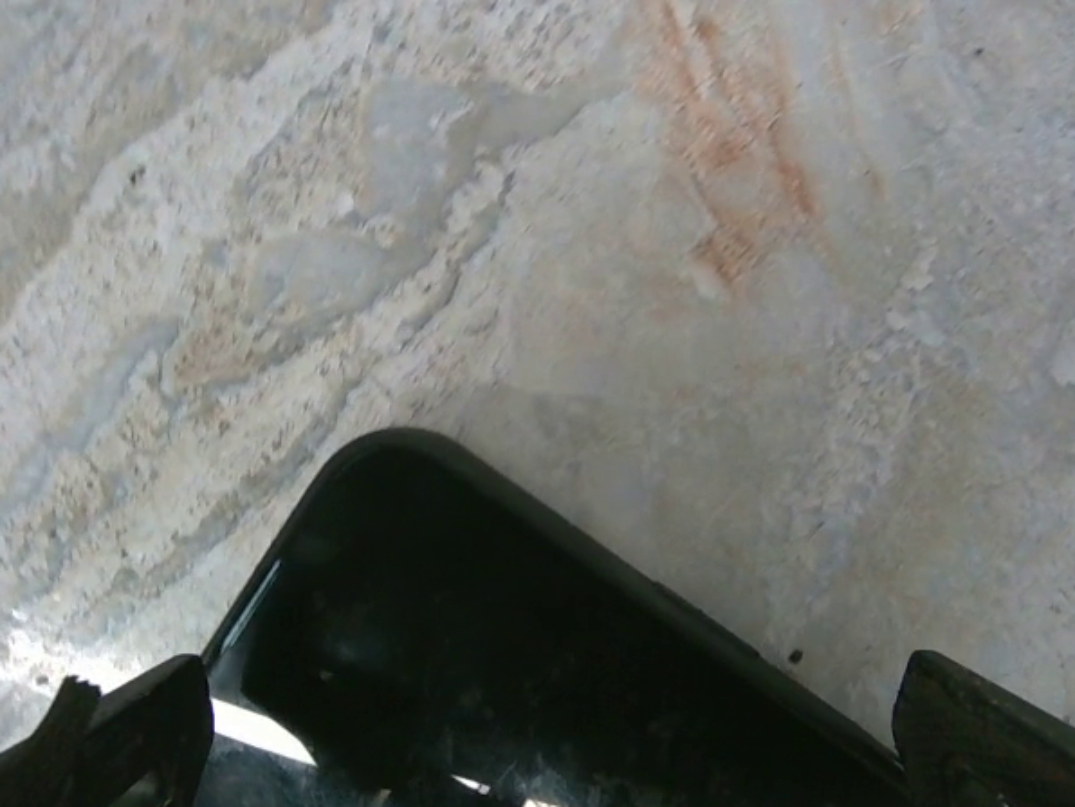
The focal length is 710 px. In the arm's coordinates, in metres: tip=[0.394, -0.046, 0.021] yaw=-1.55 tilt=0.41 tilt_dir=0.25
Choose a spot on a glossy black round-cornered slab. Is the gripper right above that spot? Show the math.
Glossy black round-cornered slab: pixel (498, 686)
Going straight down, the gripper lands at: (558, 672)
Offset right in the image ≈ -0.009 m
Offset up in the image ≈ -0.003 m
Image right, in the arm's axes = (cos(yaw), sin(yaw)) = (cos(-1.55), sin(-1.55)) = (0.021, -1.000)
Image up, in the arm's axes = (-sin(yaw), cos(yaw)) = (1.000, 0.021)
Move = offset right × image right + offset up × image up = -0.009 × (0.021, -1.000) + (-0.003) × (1.000, 0.021) = (-0.003, 0.009) m
Goal = tip + move = (0.394, -0.046) + (-0.003, 0.009) = (0.391, -0.037) m
Distance to move = √((-0.003)² + 0.009²) = 0.009 m
Lined up (within 0.02 m)? 0.009 < 0.02, so yes
